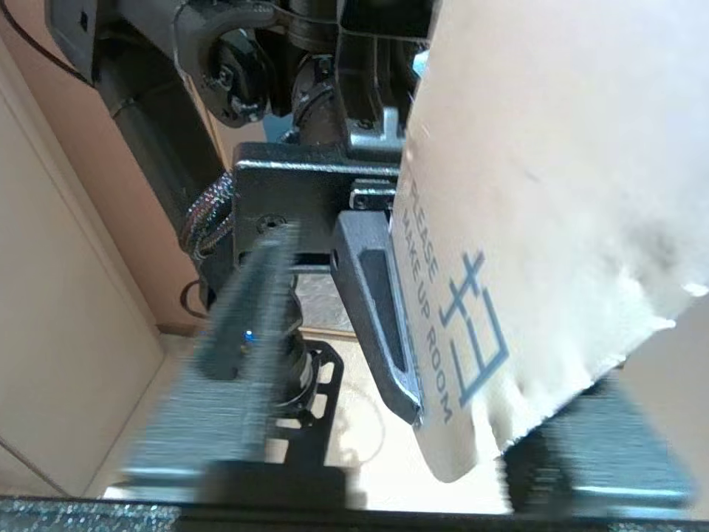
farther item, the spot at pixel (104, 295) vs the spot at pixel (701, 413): the spot at pixel (104, 295)
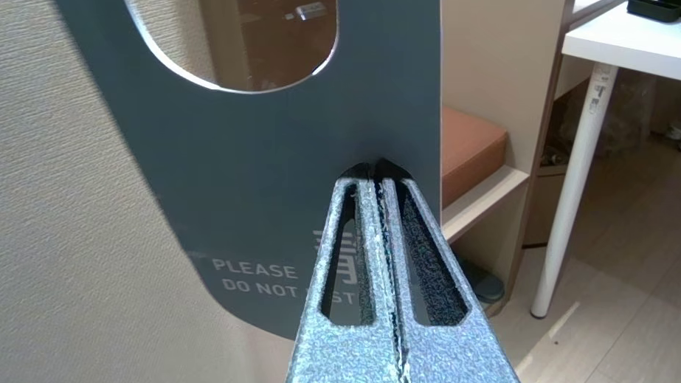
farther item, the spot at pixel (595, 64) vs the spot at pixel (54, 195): the spot at pixel (595, 64)
